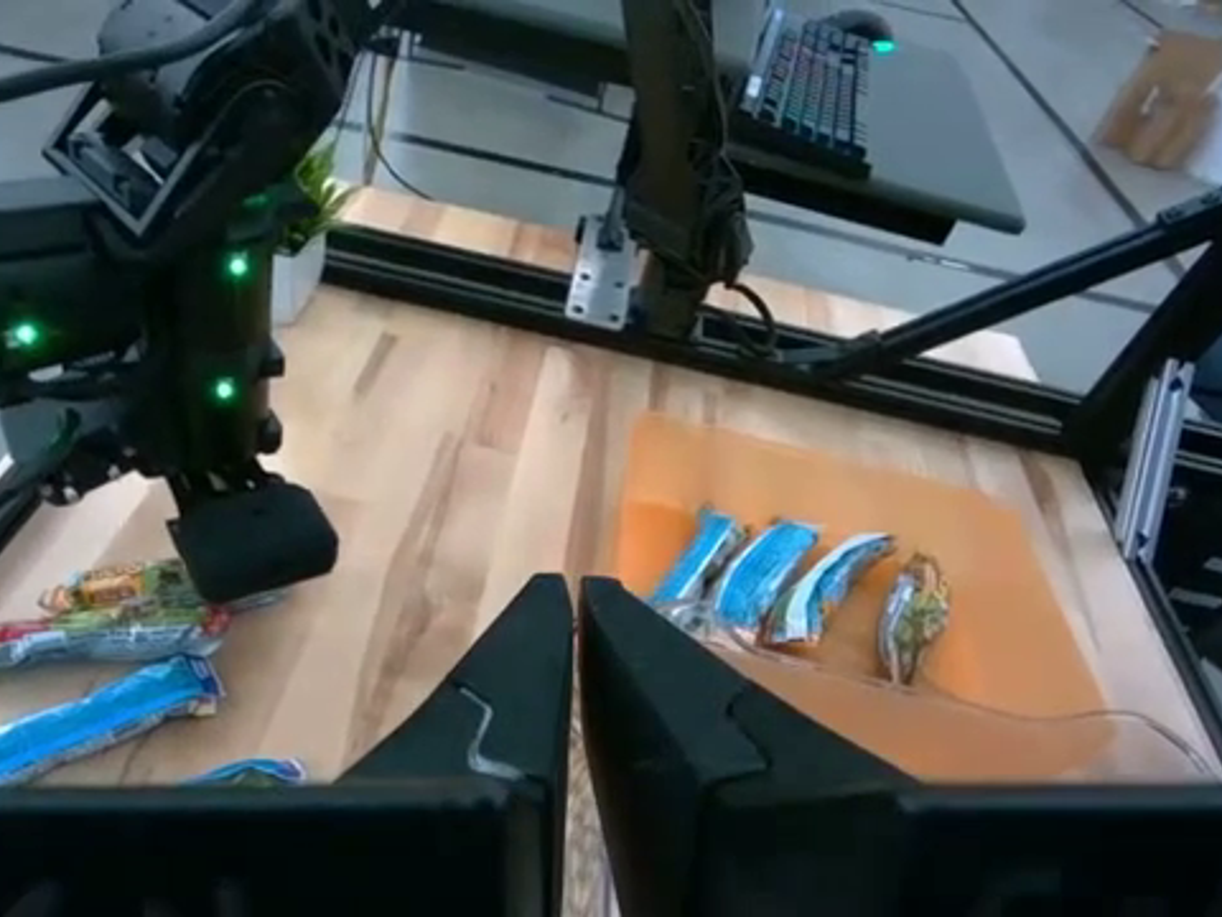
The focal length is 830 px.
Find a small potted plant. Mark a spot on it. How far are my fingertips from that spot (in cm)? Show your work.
Where the fingertips would meet: at (575, 610), depth ~ 11.0 cm
Small potted plant: at (301, 255), depth ~ 61.9 cm
Ahead = object depth - fingertip depth = 61.9 - 11.0 = 50.9 cm
Right of the fingertips ~ -15.8 cm
Down from the fingertips ~ -17.7 cm
Straight-line distance = sqrt(ahead**2 + right**2 + down**2) = sqrt(50.9**2 + (-15.8)**2 + (-17.7)**2) = 56.2 cm
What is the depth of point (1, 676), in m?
0.413
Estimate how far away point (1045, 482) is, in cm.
65.4
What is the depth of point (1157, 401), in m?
0.615
